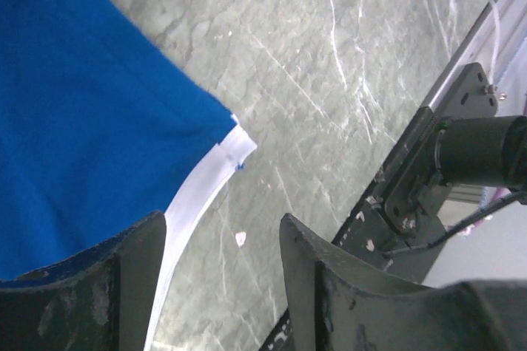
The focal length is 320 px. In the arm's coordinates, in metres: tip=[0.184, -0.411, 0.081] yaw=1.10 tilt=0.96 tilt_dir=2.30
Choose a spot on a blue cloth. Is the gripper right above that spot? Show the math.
Blue cloth: pixel (70, 127)
Going straight down, the gripper lands at: (183, 205)
Offset right in the image: about -0.063 m
Offset up in the image: about 0.043 m
Image right, in the arm's axes = (cos(yaw), sin(yaw)) = (cos(1.10), sin(1.10)) = (0.454, 0.891)
Image up, in the arm's axes = (-sin(yaw), cos(yaw)) = (-0.891, 0.454)
Move = offset right * image right + offset up * image up = -0.063 * (0.454, 0.891) + 0.043 * (-0.891, 0.454) = (-0.067, -0.037) m
Target = tip + move = (0.184, -0.411) + (-0.067, -0.037) = (0.117, -0.448) m
Length of the move = sqrt((-0.067)^2 + (-0.037)^2) = 0.077 m
Lined up (within 0.02 m)? 0.077 >= 0.02, so no
